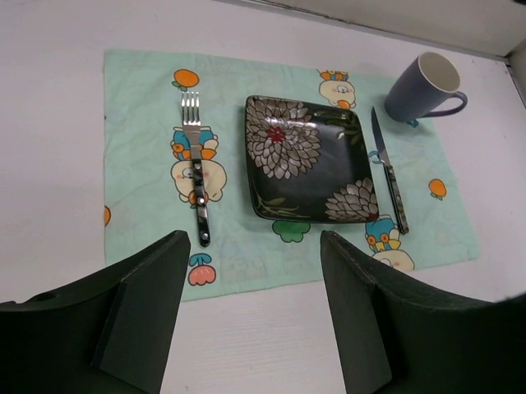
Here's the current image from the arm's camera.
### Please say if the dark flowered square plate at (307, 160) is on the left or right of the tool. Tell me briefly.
Right, as far as I can tell.

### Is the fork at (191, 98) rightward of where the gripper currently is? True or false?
false

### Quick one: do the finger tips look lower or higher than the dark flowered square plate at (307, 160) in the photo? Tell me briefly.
In the photo, the finger tips appear lower than the dark flowered square plate at (307, 160).

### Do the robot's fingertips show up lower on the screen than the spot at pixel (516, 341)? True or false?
False.

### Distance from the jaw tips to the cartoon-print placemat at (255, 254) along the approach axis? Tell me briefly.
About 123 millimetres along the axis.

